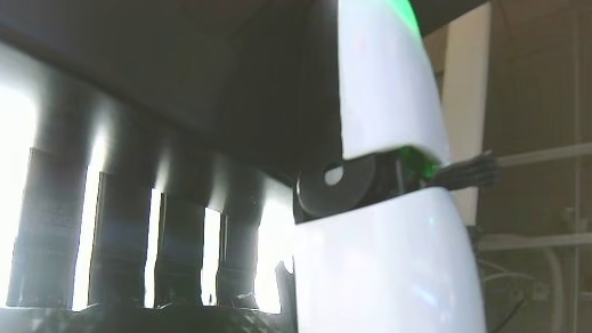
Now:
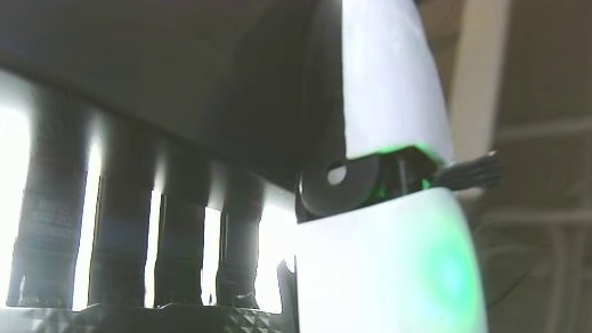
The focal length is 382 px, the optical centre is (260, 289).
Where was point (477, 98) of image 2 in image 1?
[465, 131]
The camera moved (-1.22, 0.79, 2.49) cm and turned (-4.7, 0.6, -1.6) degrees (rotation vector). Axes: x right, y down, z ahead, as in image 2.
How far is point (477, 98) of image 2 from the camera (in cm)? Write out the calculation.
Same point in image 1: (465, 131)
Lens distortion: small
Corrected for the turn = (465, 131) rotated by (4.7, -0.6, 1.6) degrees = (472, 100)
Shift in x = 472 - 477 = -5 px, too small to triangulate
Depth by eye: about 183.0 cm
